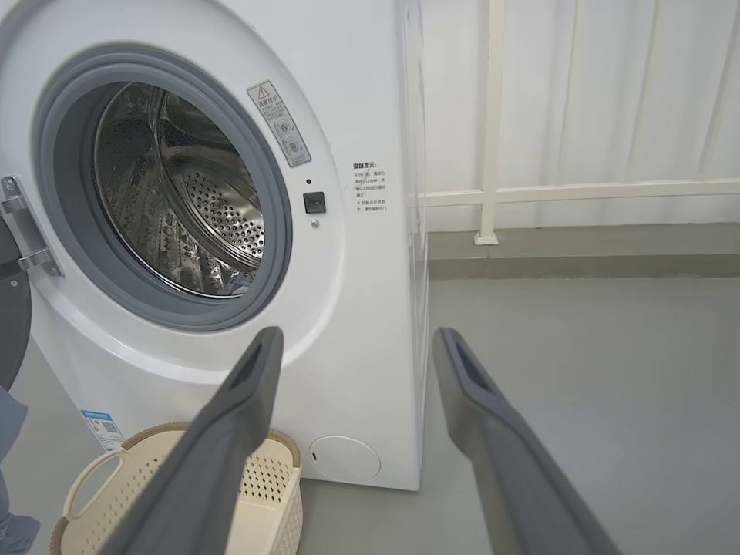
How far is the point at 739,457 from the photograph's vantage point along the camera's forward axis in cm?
56.0

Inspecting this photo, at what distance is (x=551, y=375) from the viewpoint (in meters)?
0.75

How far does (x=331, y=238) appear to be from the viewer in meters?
0.40

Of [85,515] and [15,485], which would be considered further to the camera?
[15,485]

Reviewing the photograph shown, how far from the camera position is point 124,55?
337 millimetres

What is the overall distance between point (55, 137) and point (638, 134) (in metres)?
1.21

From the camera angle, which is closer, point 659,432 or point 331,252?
point 331,252

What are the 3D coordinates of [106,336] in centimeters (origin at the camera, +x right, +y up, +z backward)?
(-38.2, -8.6, -52.2)

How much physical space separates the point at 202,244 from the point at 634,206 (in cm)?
117.4

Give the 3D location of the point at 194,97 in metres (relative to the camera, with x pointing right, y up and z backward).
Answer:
(-0.167, 0.172, -0.348)

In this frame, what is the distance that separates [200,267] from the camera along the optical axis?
0.64 m

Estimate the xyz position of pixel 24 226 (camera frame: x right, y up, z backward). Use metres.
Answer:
(-0.438, 0.065, -0.441)

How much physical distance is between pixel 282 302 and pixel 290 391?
123mm

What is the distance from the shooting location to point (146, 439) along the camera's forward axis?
1.762ft

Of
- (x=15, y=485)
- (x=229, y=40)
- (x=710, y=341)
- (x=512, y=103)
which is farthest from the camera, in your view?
(x=512, y=103)

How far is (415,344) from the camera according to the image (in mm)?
448

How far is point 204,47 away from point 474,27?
82.6 cm

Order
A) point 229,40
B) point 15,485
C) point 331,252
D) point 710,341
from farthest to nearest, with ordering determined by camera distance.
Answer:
1. point 710,341
2. point 15,485
3. point 331,252
4. point 229,40

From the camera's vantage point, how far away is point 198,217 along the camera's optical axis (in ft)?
2.44

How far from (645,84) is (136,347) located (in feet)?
4.02

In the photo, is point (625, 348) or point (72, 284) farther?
point (625, 348)

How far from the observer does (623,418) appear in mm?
645

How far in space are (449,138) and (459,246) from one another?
30.8 centimetres
